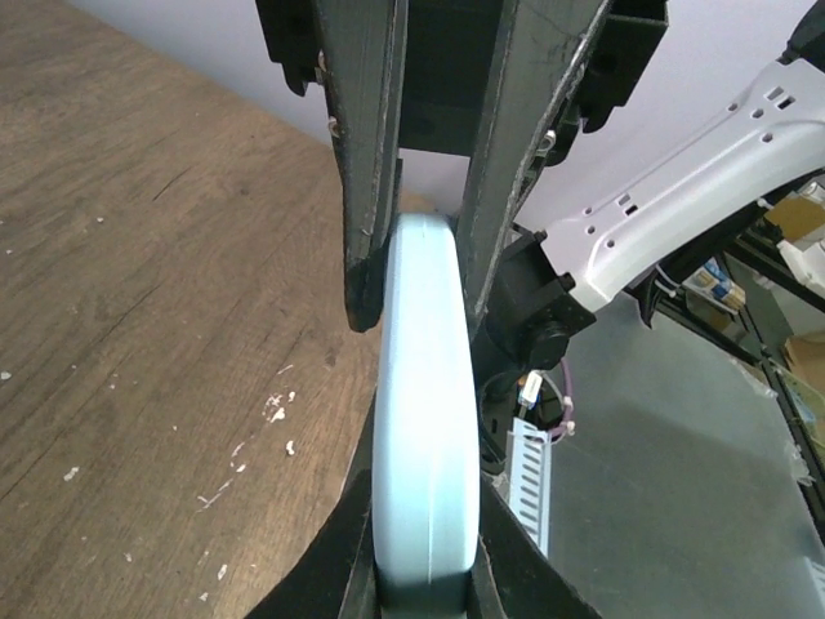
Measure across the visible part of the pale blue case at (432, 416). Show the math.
Real span ~ 1.3 cm
Opposite edges: (374, 416), (476, 416)
Span in the image = 476 - 374 = 102 px
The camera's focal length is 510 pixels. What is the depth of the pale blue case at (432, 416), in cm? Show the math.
Distance = focal length * real span / span in the image = 510 * 1.3 / 102 = 6.5 cm
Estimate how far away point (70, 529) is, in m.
0.275
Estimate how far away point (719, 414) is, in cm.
65.4
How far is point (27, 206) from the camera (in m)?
0.390
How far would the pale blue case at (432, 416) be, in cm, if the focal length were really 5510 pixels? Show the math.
Distance = focal length * real span / span in the image = 5510 * 1.3 / 102 = 70.2 cm
